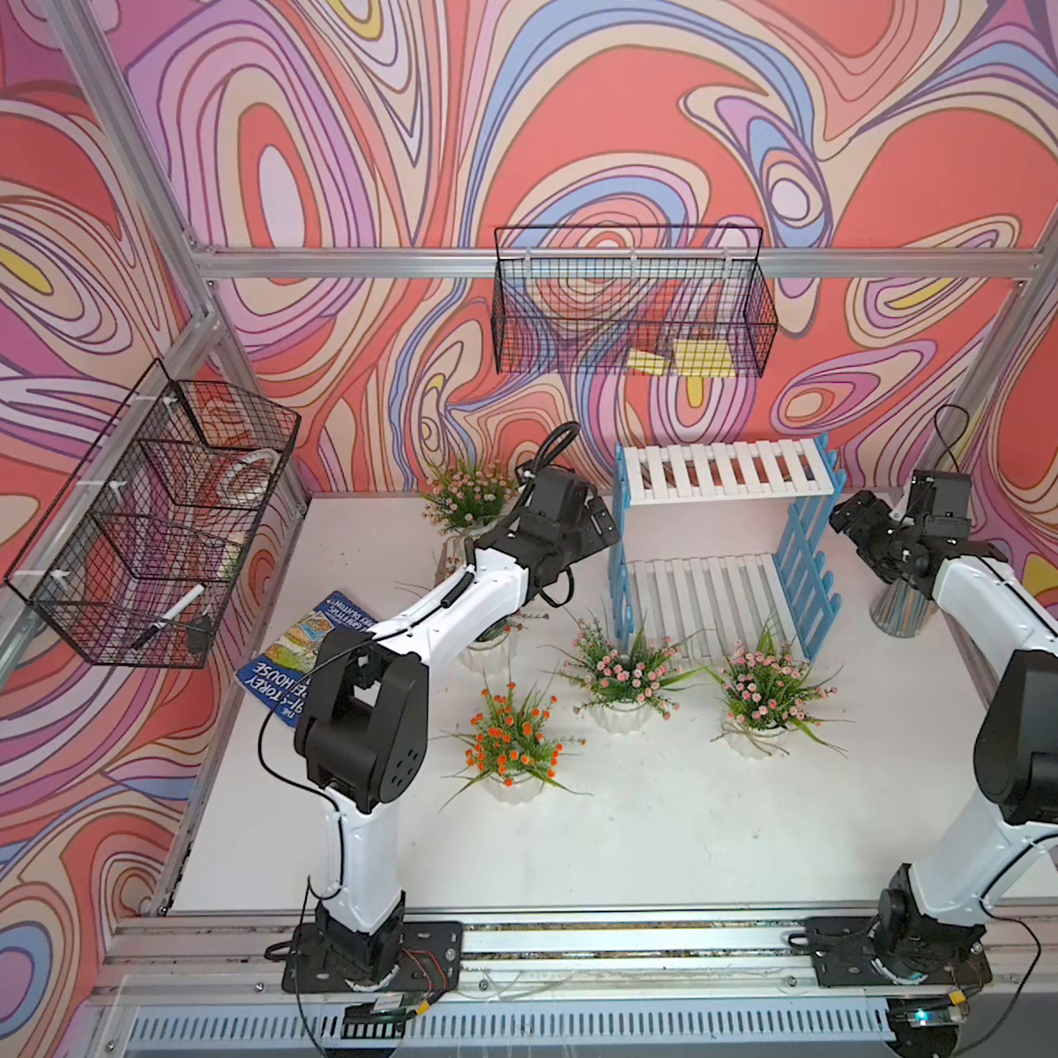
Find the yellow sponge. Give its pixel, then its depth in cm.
(689, 362), 85.0 cm
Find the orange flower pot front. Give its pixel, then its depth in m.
(505, 752), 0.750 m
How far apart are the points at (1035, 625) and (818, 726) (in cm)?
30.7
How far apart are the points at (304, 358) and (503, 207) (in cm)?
40.7
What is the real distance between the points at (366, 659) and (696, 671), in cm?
45.5
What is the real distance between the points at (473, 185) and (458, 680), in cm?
69.6
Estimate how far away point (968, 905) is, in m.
0.612
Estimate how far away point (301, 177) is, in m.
0.847
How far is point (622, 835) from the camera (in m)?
0.840
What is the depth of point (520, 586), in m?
0.652
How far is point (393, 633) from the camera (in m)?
0.540
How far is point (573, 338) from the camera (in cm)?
102.8
